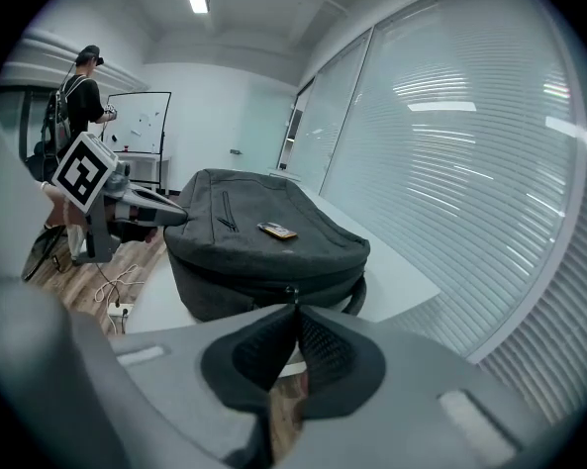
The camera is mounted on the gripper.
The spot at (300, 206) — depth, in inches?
approximately 16.0 inches

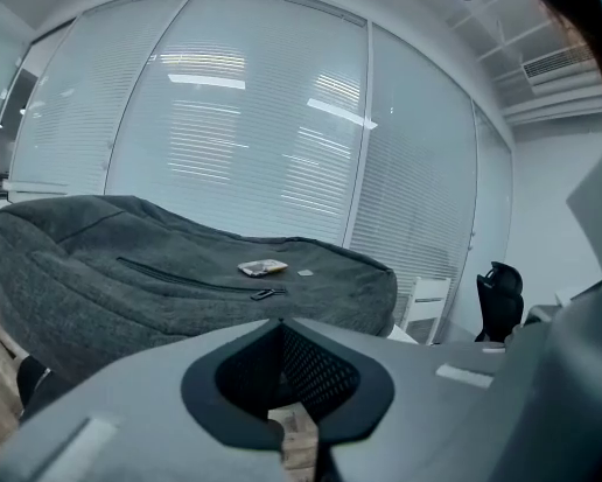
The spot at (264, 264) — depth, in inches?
approximately 10.4 inches

